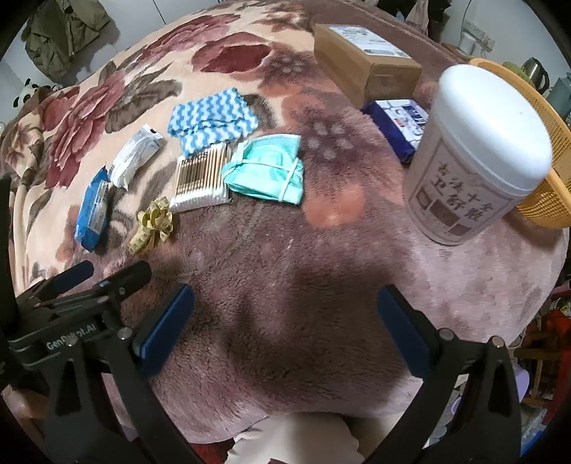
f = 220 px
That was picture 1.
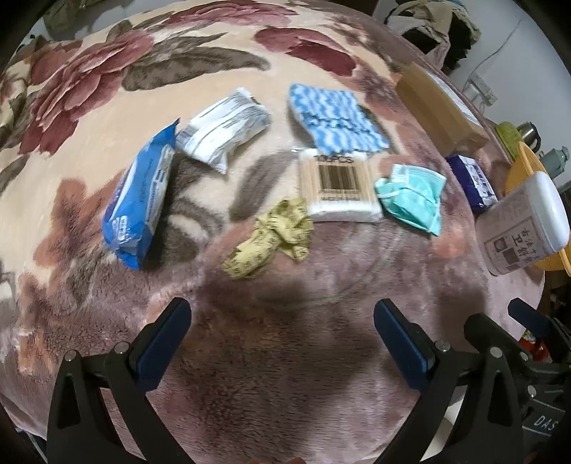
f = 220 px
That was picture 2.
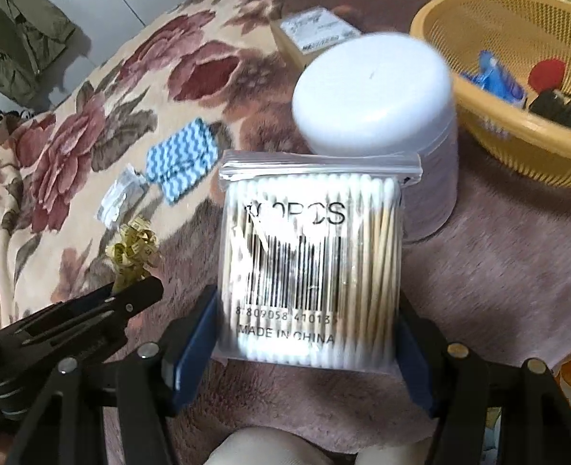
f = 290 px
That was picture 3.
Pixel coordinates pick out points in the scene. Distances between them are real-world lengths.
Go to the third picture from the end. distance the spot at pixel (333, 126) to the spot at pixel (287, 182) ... 10.0 centimeters.
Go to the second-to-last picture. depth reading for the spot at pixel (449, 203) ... 21.9 centimeters.
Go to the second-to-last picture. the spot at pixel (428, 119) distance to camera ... 26.8 centimeters.
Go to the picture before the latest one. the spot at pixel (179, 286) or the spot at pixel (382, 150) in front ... The spot at pixel (179, 286).
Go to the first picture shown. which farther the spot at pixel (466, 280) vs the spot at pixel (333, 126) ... The spot at pixel (333, 126).
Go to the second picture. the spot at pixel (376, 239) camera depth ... 20.5 centimeters.
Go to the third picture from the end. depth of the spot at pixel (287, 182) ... 19.7 centimeters.
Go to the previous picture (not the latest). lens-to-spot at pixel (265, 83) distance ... 23.3 centimeters.
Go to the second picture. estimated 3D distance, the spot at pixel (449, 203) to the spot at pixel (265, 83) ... 28.1 centimeters.
